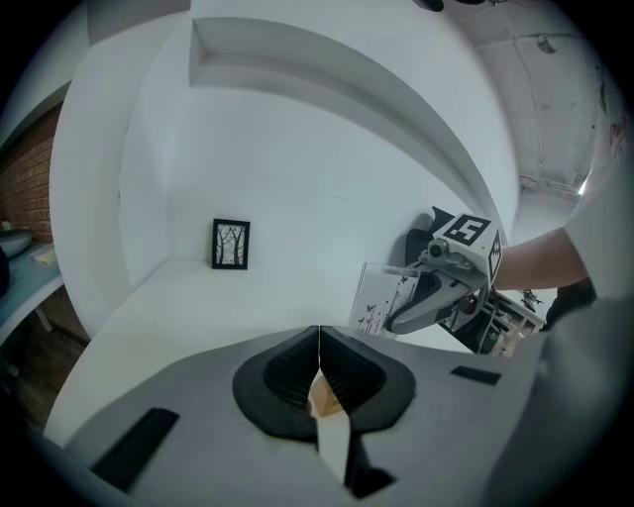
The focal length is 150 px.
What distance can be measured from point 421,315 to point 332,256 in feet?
1.525

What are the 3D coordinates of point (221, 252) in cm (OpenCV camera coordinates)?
(-29.6, -0.3, 41.3)

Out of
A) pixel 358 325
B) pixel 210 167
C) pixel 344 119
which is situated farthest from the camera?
pixel 344 119

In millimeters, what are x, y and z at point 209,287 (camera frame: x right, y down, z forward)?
(-275, 88, 327)

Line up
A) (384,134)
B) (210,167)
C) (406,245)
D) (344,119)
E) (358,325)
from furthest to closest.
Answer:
(406,245), (384,134), (344,119), (210,167), (358,325)

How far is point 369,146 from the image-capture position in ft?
1.582

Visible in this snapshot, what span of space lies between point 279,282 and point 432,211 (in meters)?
0.887

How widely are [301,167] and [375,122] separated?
367mm

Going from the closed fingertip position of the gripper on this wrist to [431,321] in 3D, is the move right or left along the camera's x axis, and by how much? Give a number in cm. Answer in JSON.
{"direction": "right", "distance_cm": 11.9}

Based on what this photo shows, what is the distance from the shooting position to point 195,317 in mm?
232

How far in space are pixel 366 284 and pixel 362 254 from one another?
21.11 inches

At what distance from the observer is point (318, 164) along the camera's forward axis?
453mm

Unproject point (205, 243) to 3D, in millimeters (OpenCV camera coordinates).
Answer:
(-359, -31, 413)

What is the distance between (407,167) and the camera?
0.571m

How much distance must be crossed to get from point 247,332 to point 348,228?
47.9 cm

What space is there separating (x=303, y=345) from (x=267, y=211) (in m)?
0.441

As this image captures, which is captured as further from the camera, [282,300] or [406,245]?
[406,245]

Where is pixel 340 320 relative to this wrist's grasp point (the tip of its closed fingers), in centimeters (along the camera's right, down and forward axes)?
(4.5, 10.9, 23.0)

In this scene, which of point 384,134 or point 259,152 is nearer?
point 259,152

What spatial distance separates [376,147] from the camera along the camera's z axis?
1.615ft

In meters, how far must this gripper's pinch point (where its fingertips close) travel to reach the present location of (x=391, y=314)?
0.084

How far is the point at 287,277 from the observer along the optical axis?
1.575 feet

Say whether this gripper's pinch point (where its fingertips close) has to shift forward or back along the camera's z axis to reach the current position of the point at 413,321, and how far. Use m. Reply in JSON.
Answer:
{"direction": "forward", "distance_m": 0.025}

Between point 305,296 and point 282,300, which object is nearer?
point 282,300

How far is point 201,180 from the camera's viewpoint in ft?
1.152

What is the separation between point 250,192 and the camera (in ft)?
1.363

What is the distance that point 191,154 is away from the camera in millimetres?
312
